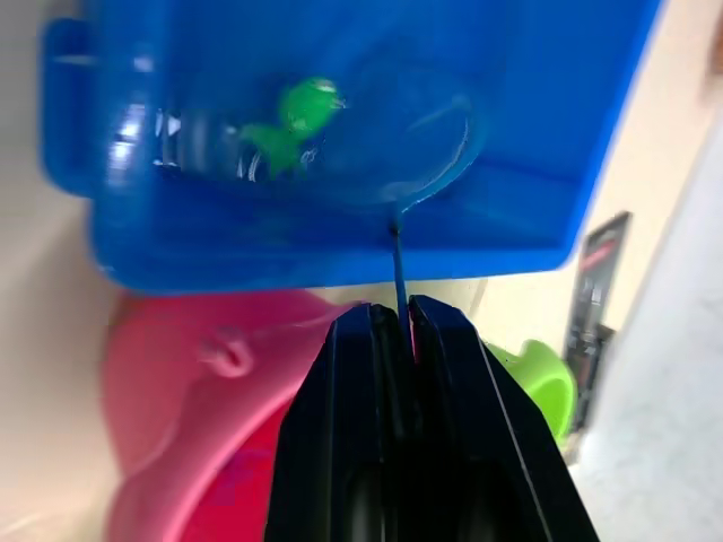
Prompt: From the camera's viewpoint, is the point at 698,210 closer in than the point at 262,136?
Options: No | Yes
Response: No

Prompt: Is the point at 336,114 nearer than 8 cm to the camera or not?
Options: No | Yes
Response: No

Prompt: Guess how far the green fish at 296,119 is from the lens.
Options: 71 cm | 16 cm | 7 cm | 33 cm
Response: 16 cm

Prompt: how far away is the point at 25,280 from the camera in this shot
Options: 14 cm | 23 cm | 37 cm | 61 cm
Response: 14 cm

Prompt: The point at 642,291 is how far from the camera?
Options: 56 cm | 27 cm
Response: 56 cm

